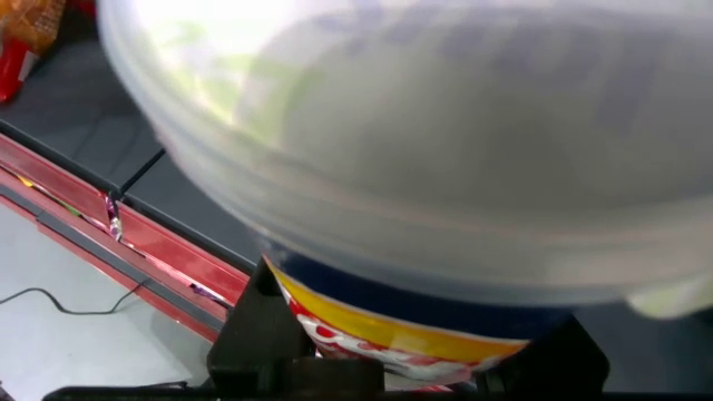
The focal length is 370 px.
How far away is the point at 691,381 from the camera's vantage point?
26.6 centimetres

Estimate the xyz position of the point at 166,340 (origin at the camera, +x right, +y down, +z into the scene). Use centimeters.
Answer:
(-57.9, 42.2, 110.9)

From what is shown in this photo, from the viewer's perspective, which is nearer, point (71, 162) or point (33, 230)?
point (71, 162)

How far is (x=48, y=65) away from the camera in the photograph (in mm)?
386

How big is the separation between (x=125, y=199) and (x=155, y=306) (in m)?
0.964

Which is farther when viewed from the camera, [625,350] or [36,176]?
[36,176]

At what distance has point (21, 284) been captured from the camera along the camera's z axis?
1198 mm

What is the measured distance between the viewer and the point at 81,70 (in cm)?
38.4

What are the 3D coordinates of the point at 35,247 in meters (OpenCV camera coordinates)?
(-1.096, 0.157, 1.240)

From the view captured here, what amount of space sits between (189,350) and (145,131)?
0.951 meters

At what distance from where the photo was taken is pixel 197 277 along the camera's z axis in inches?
11.59

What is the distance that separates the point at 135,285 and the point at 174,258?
1.018 metres

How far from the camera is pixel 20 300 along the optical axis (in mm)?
1180

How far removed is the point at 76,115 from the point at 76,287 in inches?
44.21

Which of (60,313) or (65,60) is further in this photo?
(60,313)

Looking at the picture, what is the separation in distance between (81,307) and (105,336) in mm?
133

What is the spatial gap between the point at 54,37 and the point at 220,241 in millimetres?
316

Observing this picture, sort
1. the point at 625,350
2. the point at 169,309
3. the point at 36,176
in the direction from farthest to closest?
the point at 169,309
the point at 36,176
the point at 625,350

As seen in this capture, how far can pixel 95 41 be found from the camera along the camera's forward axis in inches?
16.03

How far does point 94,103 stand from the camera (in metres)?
0.363

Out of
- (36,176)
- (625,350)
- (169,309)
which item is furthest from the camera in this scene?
(169,309)

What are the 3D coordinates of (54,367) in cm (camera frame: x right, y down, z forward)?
(-91.8, 50.1, 110.6)

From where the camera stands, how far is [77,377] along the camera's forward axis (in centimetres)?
109.1
